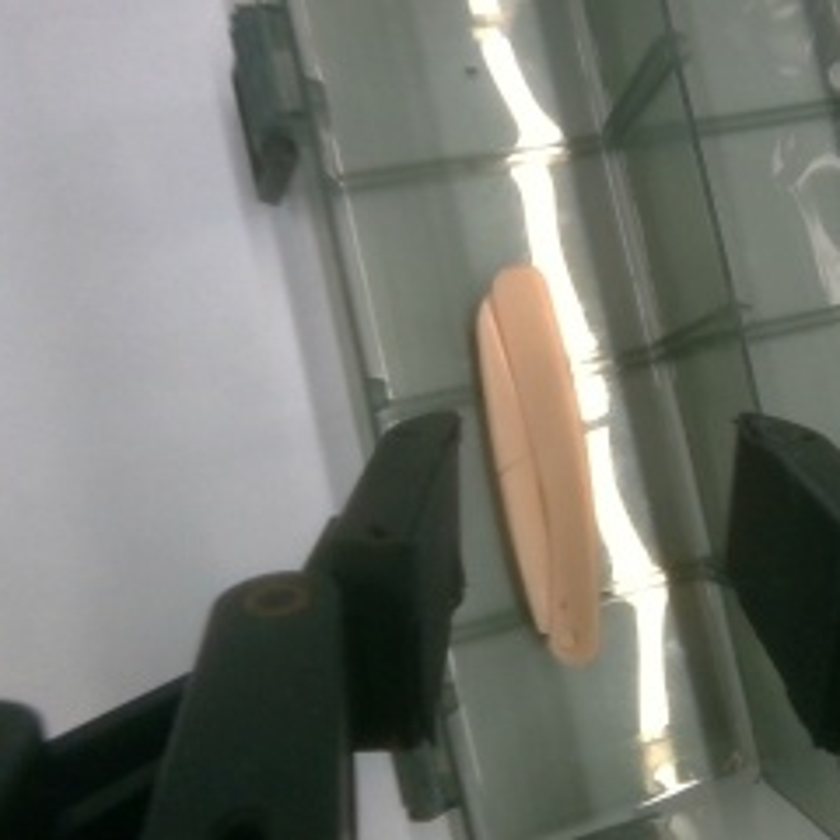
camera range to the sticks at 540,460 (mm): 151
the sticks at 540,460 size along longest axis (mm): 80
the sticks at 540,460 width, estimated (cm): 1.9
